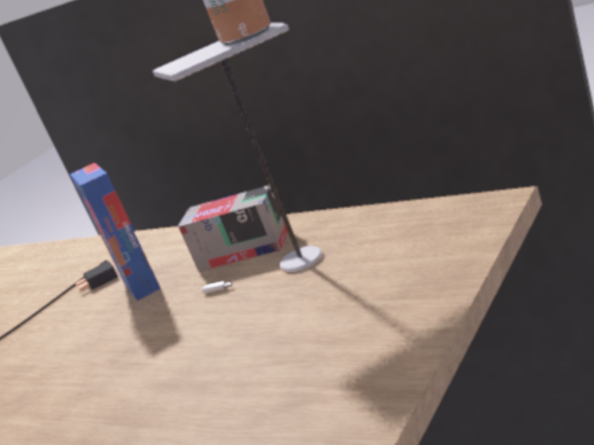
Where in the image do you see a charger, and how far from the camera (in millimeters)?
(98, 276), 1328 millimeters

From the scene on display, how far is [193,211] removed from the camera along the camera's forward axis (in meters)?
1.26

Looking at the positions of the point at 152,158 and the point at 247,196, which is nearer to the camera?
the point at 247,196

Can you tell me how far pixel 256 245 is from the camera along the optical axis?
1217 millimetres

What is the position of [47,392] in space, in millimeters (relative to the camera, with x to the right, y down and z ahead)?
(-316, 215, 1067)

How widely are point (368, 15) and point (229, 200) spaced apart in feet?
1.38

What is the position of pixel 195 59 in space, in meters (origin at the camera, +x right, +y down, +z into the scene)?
(-0.122, -0.194, 1.025)

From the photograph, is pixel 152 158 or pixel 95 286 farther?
pixel 152 158

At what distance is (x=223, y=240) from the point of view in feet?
4.01

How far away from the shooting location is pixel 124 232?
1.20m

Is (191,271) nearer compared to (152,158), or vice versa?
(191,271)

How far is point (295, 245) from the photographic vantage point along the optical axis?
1143 millimetres

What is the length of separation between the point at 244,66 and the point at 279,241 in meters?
0.50

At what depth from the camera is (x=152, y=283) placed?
1.23m

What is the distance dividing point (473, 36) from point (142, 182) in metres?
0.83

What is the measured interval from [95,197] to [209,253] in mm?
181

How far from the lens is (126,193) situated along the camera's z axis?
191.2cm

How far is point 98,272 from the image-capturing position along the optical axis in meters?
1.33

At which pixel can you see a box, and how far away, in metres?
[233, 228], 1.211 metres
